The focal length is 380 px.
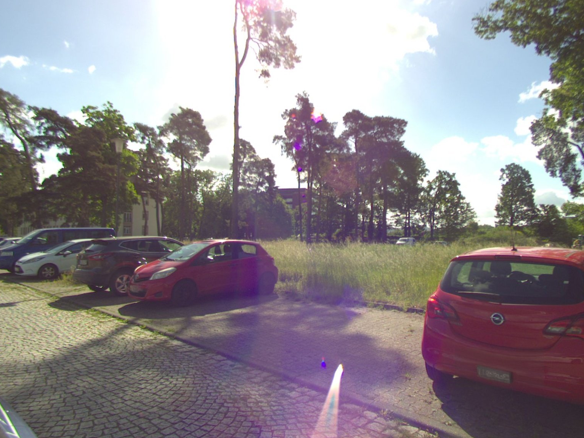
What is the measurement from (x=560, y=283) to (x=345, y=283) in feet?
21.5

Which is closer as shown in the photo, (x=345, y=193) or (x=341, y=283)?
(x=341, y=283)

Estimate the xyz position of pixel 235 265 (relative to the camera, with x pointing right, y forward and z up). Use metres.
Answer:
(-1.44, 9.70, -1.15)

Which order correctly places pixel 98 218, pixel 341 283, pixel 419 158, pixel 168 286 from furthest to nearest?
1. pixel 98 218
2. pixel 419 158
3. pixel 341 283
4. pixel 168 286

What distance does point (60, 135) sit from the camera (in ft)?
126

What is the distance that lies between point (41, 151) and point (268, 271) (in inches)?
1444

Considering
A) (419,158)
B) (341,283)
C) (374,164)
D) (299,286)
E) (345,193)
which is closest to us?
(341,283)

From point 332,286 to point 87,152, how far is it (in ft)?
137

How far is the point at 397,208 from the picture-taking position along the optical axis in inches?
2017

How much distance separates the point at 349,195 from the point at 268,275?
190 feet

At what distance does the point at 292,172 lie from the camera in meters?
56.5

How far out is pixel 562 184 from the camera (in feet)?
129

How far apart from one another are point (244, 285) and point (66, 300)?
495 cm

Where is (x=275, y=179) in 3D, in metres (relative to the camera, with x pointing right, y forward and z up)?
(-3.18, 77.03, 7.77)

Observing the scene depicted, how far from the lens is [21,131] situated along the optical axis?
169 feet

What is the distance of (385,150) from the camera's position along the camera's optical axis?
169 feet

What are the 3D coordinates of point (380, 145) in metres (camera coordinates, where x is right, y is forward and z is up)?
(12.20, 51.97, 9.79)

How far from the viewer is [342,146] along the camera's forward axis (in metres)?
52.7

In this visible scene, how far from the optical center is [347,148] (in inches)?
2185

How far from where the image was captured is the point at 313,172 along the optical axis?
5572cm

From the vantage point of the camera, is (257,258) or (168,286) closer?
(168,286)

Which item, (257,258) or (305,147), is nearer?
(257,258)

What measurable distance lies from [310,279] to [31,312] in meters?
6.76
